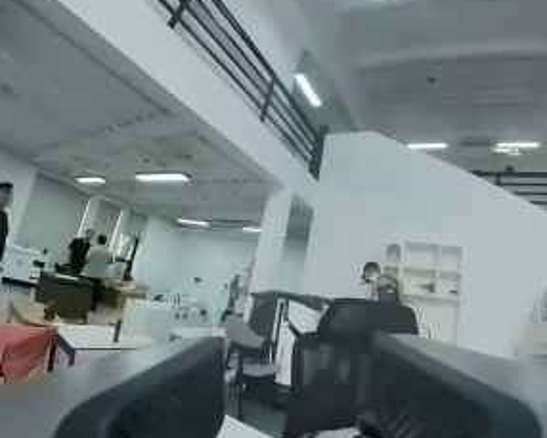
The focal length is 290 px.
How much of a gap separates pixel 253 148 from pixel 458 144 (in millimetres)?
5184

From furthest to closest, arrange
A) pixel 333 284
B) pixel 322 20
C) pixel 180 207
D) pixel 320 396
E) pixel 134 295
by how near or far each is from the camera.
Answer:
pixel 180 207 → pixel 134 295 → pixel 322 20 → pixel 333 284 → pixel 320 396

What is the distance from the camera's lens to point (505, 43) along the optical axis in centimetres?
375.1

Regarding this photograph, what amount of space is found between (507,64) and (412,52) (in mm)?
1891

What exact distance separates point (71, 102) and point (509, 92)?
7.374 metres

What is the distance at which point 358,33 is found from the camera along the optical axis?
4.740m

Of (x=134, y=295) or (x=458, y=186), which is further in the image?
(x=134, y=295)

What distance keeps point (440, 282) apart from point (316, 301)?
63.04 inches

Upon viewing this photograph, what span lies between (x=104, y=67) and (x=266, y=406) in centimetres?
337.5

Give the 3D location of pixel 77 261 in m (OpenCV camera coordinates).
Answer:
(-3.935, 0.895, 5.310)

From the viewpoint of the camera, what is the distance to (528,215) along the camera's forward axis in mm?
2850

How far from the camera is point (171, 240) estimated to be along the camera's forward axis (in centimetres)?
675.1

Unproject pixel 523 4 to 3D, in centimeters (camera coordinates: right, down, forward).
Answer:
(410.8, -351.4, 302.5)

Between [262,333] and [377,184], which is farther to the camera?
[377,184]

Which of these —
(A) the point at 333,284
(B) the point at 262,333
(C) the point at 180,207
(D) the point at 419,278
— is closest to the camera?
(B) the point at 262,333

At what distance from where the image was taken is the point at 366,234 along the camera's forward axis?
148.42 inches

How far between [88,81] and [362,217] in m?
3.650

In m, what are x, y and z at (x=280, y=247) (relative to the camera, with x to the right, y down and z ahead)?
(0.080, 0.362, 3.632)

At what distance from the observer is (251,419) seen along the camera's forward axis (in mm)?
2100

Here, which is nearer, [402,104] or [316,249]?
[316,249]

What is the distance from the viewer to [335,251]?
12.842 feet

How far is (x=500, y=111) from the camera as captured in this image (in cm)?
475.6

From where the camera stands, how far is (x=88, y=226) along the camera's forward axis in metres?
5.615
